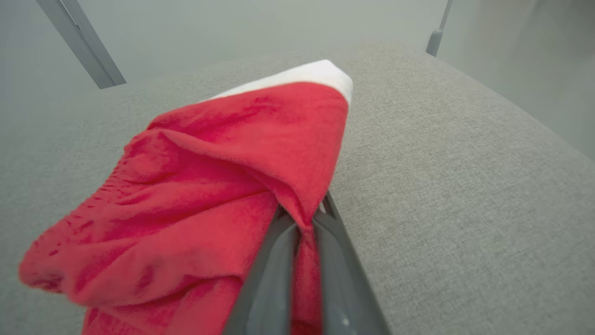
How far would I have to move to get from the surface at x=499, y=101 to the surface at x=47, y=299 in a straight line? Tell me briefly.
Straight line: 40.8cm.
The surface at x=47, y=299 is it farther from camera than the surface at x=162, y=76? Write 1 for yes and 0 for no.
0
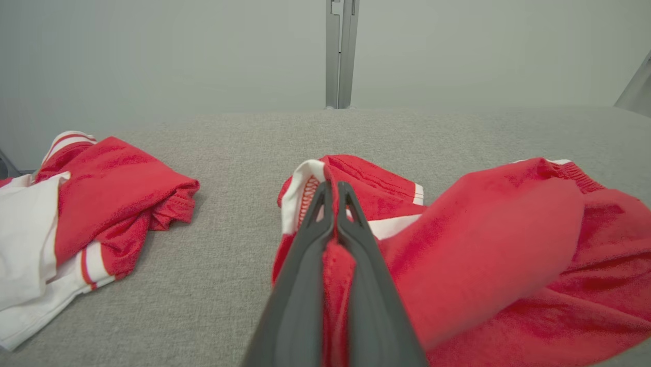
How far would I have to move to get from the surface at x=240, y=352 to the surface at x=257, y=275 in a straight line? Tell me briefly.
Straight line: 4.7cm.
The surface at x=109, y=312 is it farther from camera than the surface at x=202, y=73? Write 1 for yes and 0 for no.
0
